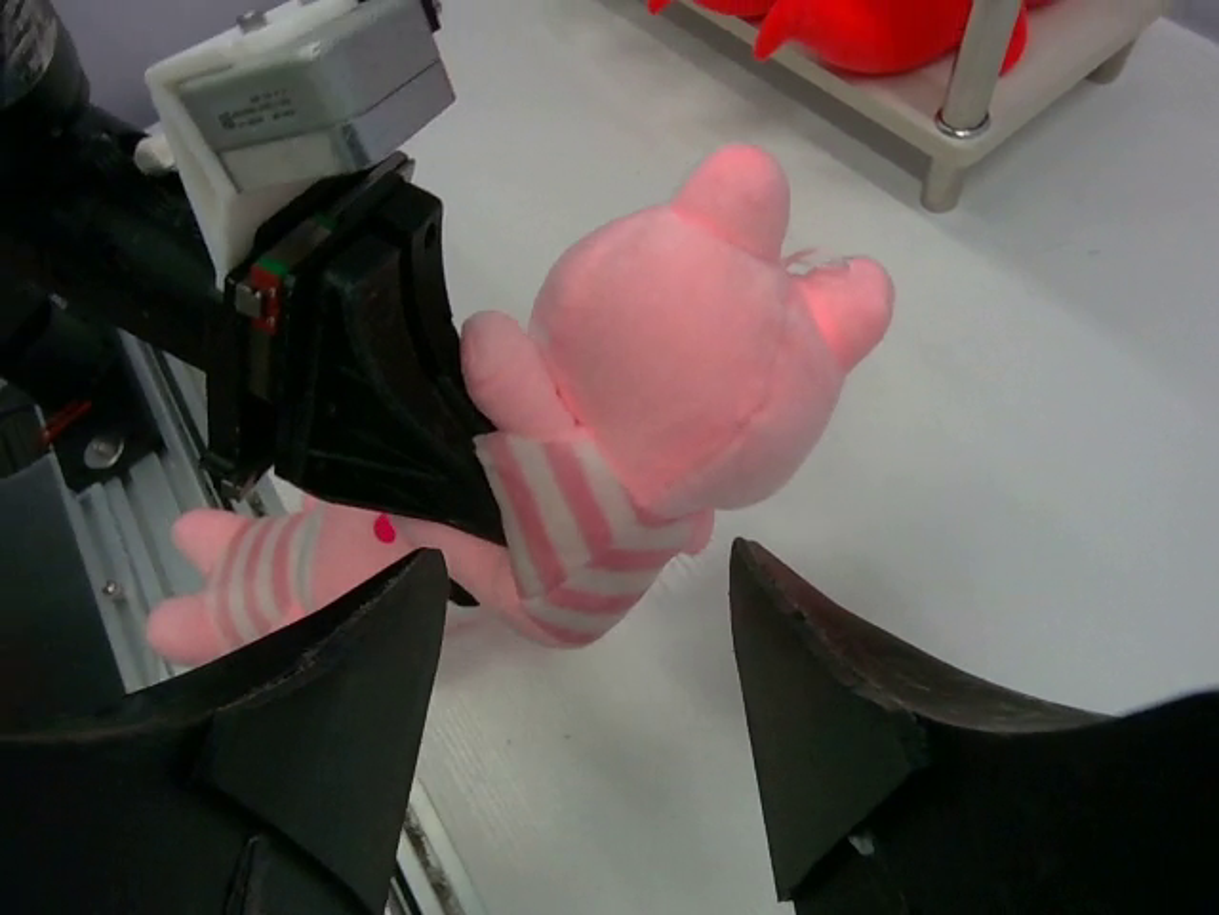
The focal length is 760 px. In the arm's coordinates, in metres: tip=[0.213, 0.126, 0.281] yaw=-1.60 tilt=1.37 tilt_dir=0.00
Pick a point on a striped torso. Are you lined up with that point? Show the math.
Striped torso: pixel (585, 551)
Going straight down, the gripper lands at: (686, 748)
Gap right in the picture ~ -0.017 m
Gap up in the picture ~ 0.037 m
Picture right, in the arm's axes = (cos(yaw), sin(yaw)) = (cos(-1.60), sin(-1.60)) = (-0.029, -1.000)
Picture up, in the arm's axes = (-sin(yaw), cos(yaw)) = (1.000, -0.029)
Move = gap right * picture right + gap up * picture up = -0.017 * (-0.029, -1.000) + 0.037 * (1.000, -0.029) = (0.037, 0.016) m
New position = tip + move = (0.213, 0.126) + (0.037, 0.016) = (0.250, 0.142) m
Length of the move = sqrt(0.037**2 + 0.016**2) = 0.040 m
Lined up (within 0.02 m)? 0.040 >= 0.02, so no
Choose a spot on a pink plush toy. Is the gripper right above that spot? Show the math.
Pink plush toy: pixel (667, 389)
Going straight down, the gripper lands at: (686, 748)
Gap right in the picture ~ 0.014 m (measured in the arm's xy plane; from this camera angle, the point appears left of the landing spot)
Gap up in the picture ~ 0.073 m
Picture right, in the arm's axes = (cos(yaw), sin(yaw)) = (cos(-1.60), sin(-1.60)) = (-0.029, -1.000)
Picture up, in the arm's axes = (-sin(yaw), cos(yaw)) = (1.000, -0.029)
Move = gap right * picture right + gap up * picture up = 0.014 * (-0.029, -1.000) + 0.073 * (1.000, -0.029) = (0.073, -0.016) m
New position = tip + move = (0.213, 0.126) + (0.073, -0.016) = (0.286, 0.110) m
Length of the move = sqrt(0.073**2 + (-0.016)**2) = 0.075 m
Lined up (within 0.02 m)? 0.075 >= 0.02, so no
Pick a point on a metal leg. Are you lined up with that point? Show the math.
Metal leg: pixel (945, 180)
Going straight down, the gripper lands at: (686, 748)
Gap right in the picture ~ 0.183 m
Gap up in the picture ~ 0.324 m
Picture right, in the arm's axes = (cos(yaw), sin(yaw)) = (cos(-1.60), sin(-1.60)) = (-0.029, -1.000)
Picture up, in the arm's axes = (-sin(yaw), cos(yaw)) = (1.000, -0.029)
Move = gap right * picture right + gap up * picture up = 0.183 * (-0.029, -1.000) + 0.324 * (1.000, -0.029) = (0.319, -0.192) m
New position = tip + move = (0.213, 0.126) + (0.319, -0.192) = (0.532, -0.066) m
Length of the move = sqrt(0.319**2 + (-0.192)**2) = 0.372 m
Lined up (within 0.02 m)? 0.372 >= 0.02, so no
